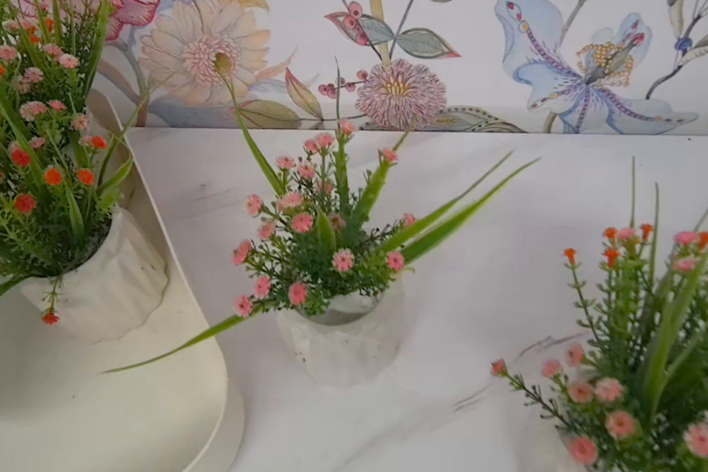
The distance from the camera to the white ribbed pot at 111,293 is 13 in.
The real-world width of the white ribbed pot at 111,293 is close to 3 in.
